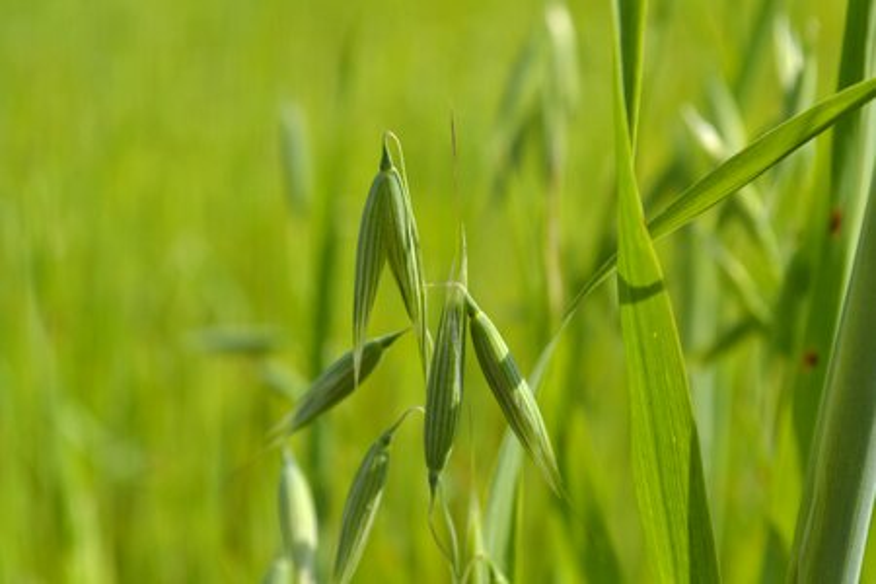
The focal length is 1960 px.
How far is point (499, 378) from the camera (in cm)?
20.4
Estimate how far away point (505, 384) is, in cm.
20.4
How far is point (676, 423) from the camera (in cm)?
21.0
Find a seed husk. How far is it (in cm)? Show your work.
Position in the image: (446, 378)
Endpoints: (433, 495), (464, 236)
Size in pixels = sqrt((464 - 433)**2 + (495 - 236)**2) = 261 px
True size ~ 2.6 cm
Distance from the camera = focal length * true size / size in pixels = 1960 * 2.6 / 261 = 19.5 cm
